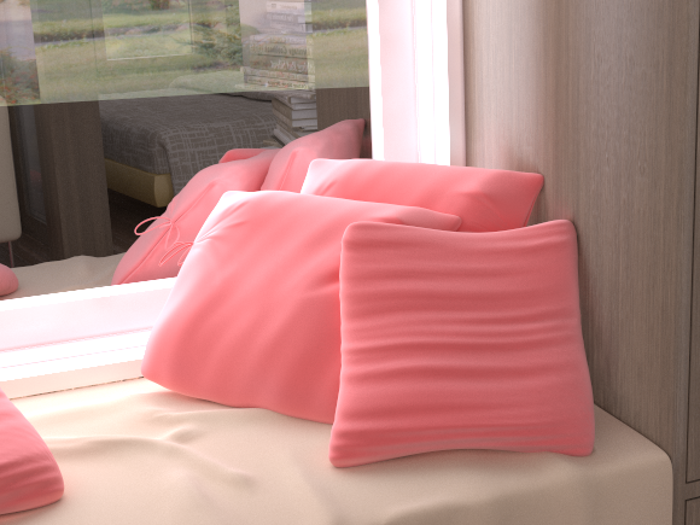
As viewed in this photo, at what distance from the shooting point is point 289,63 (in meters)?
1.82

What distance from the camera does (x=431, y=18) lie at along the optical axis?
1820 mm

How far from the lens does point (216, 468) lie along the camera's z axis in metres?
1.37

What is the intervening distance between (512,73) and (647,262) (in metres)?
0.42

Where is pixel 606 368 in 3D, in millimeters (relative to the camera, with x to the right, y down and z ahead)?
(360, 149, 1490)

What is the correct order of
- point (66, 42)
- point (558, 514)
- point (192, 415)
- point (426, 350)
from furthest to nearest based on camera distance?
point (66, 42) > point (192, 415) > point (426, 350) > point (558, 514)

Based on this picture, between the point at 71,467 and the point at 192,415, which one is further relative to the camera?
the point at 192,415

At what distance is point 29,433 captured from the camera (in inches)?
53.2

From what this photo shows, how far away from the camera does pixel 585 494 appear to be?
1.31m

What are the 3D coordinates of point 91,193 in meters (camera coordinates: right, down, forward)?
(-0.42, -0.11, 1.76)

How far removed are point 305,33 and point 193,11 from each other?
0.63ft

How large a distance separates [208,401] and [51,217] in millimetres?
418

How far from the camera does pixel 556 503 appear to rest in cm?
130

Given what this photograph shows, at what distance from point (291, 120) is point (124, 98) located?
0.92 ft

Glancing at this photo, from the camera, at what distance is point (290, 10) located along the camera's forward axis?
5.90 ft

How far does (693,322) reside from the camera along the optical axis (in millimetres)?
1329

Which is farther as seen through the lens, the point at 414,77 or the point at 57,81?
the point at 414,77

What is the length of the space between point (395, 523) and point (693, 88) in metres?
0.62

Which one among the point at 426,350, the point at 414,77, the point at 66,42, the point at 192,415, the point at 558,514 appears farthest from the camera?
the point at 414,77

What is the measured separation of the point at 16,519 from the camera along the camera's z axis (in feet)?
4.21

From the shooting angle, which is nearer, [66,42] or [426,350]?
[426,350]

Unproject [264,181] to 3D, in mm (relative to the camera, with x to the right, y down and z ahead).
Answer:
(-146, -140, 1852)

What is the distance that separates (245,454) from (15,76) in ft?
2.33
